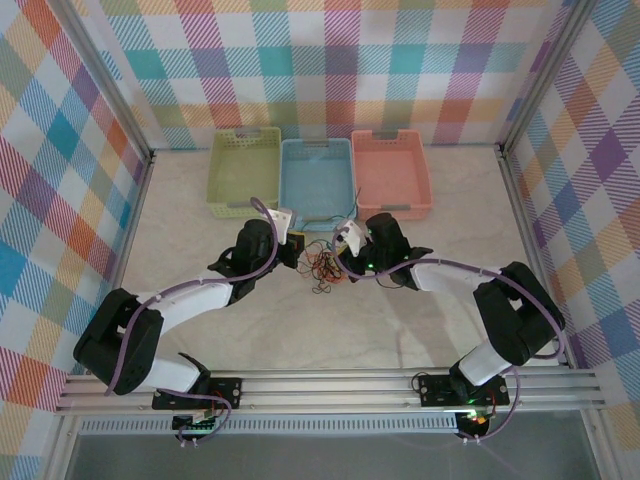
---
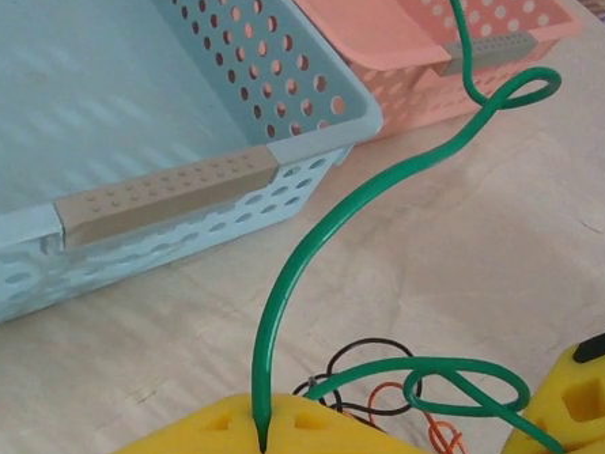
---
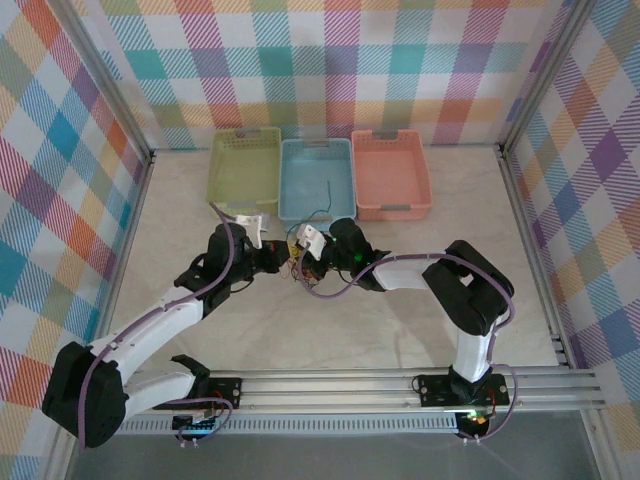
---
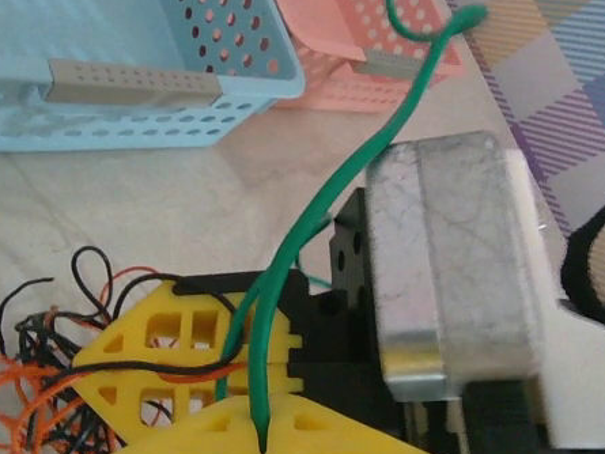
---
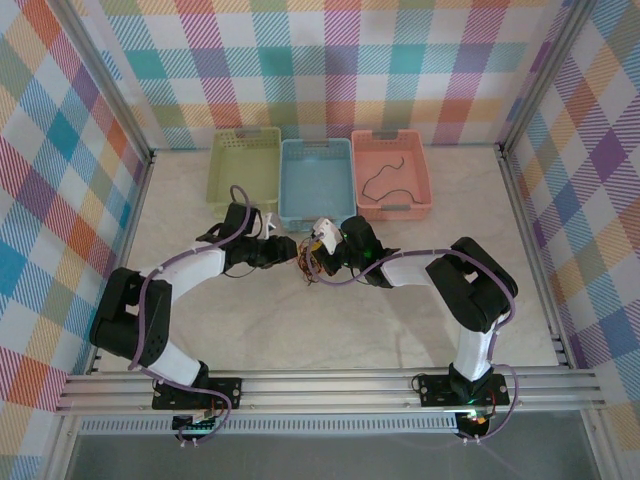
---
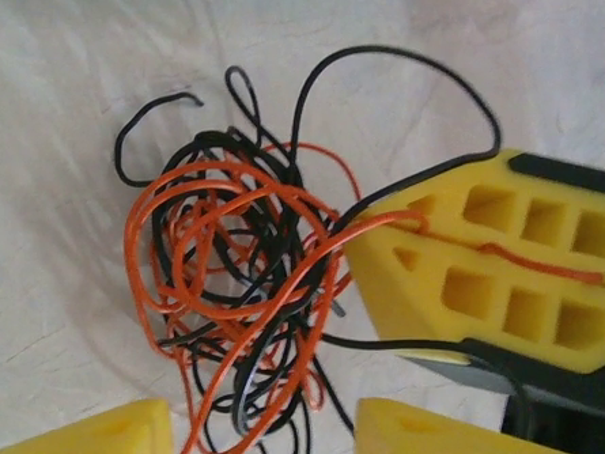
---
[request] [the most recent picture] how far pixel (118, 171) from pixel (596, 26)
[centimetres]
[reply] 42.0 cm.
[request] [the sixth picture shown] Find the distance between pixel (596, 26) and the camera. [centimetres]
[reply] 42.9 cm.
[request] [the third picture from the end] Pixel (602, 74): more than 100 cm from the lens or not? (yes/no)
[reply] No.
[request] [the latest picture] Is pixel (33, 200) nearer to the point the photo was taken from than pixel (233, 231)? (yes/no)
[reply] Yes.
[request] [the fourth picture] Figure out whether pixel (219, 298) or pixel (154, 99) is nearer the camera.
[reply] Pixel (219, 298).
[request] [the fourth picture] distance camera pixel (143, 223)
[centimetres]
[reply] 28.5 cm.
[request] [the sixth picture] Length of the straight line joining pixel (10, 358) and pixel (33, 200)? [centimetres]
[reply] 4.1 cm.
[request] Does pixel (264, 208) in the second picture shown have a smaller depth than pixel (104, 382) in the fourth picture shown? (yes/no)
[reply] No.
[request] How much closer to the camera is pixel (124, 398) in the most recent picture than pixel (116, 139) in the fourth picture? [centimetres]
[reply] 11.9 cm.
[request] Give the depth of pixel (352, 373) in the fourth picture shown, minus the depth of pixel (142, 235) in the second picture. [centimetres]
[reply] -6.9 cm.
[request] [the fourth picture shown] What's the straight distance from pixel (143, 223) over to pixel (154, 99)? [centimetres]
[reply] 8.4 cm.
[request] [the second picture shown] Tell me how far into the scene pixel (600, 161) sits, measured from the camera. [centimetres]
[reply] 43.1 cm.
